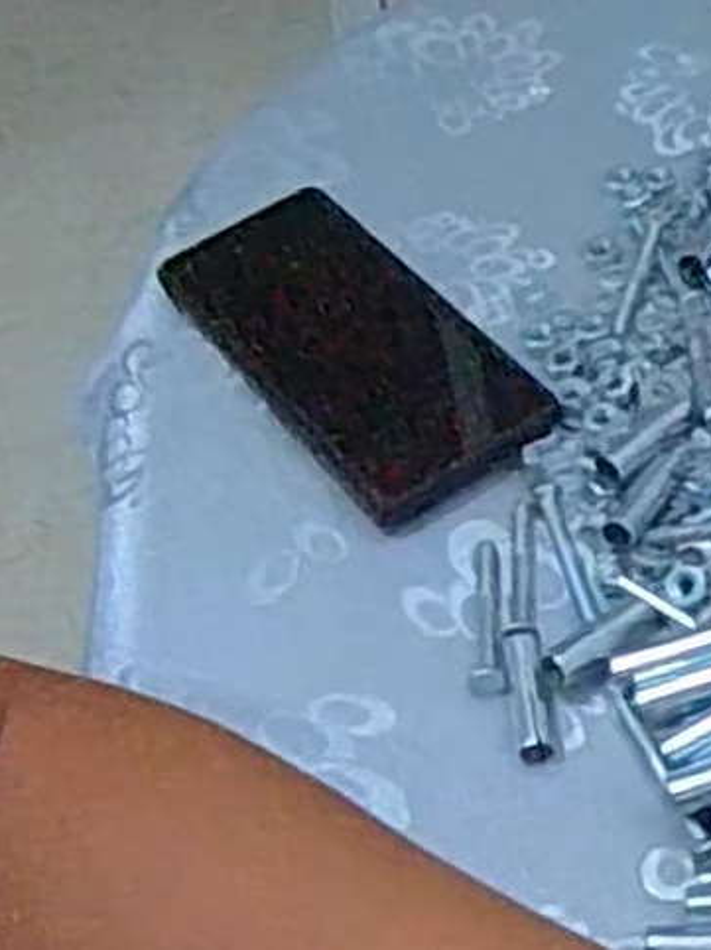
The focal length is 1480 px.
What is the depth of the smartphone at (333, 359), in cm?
54.0
